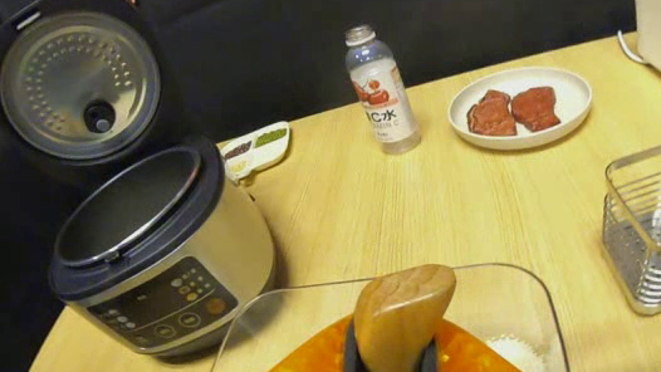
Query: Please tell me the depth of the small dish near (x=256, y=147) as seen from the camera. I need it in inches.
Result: 30.1
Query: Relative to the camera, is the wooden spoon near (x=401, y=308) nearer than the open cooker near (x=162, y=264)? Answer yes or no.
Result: Yes.
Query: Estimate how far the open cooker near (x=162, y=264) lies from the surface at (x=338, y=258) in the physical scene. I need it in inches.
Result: 7.5
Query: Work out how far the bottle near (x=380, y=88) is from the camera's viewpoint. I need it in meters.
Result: 0.504
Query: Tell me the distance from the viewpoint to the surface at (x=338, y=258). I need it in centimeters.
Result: 42.7
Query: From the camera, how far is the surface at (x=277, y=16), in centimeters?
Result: 70.3
